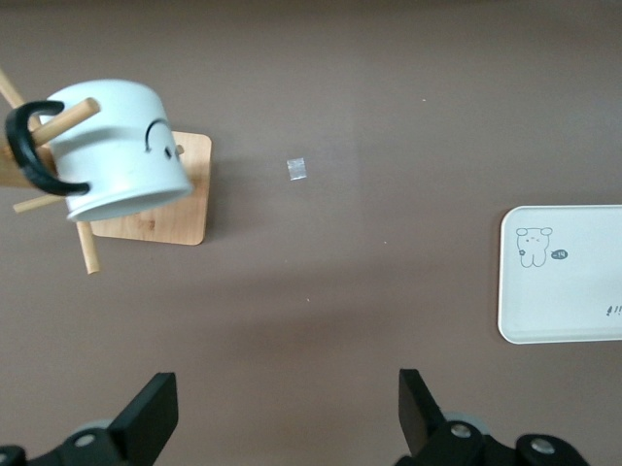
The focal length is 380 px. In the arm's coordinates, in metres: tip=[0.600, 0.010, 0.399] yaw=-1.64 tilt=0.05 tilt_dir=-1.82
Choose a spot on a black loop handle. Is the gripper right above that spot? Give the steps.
Black loop handle: at (33, 169)
Going straight down, the gripper lands at: (293, 252)
Gap right in the picture: about -0.156 m
Gap up in the picture: about 0.099 m
Picture right, in the arm's axes = (cos(yaw), sin(yaw)) = (cos(-1.64), sin(-1.64)) = (-0.069, -0.998)
Picture up, in the arm's axes = (-sin(yaw), cos(yaw)) = (0.998, -0.069)
Move = gap right * picture right + gap up * picture up = -0.156 * (-0.069, -0.998) + 0.099 * (0.998, -0.069) = (0.110, 0.149) m
New position = tip + move = (0.600, 0.010) + (0.110, 0.149) = (0.710, 0.159) m
Length of the move = sqrt(0.110^2 + 0.149^2) = 0.185 m
Lined up (within 0.02 m)? 0.185 >= 0.02, so no
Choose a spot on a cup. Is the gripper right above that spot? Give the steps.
Cup: at (120, 169)
Going straight down, the gripper lands at: (293, 252)
Gap right in the picture: about -0.119 m
Gap up in the picture: about 0.102 m
Picture right, in the arm's axes = (cos(yaw), sin(yaw)) = (cos(-1.64), sin(-1.64)) = (-0.069, -0.998)
Picture up, in the arm's axes = (-sin(yaw), cos(yaw)) = (0.998, -0.069)
Move = gap right * picture right + gap up * picture up = -0.119 * (-0.069, -0.998) + 0.102 * (0.998, -0.069) = (0.110, 0.112) m
New position = tip + move = (0.600, 0.010) + (0.110, 0.112) = (0.710, 0.122) m
Length of the move = sqrt(0.110^2 + 0.112^2) = 0.157 m
Lined up (within 0.02 m)? 0.157 >= 0.02, so no
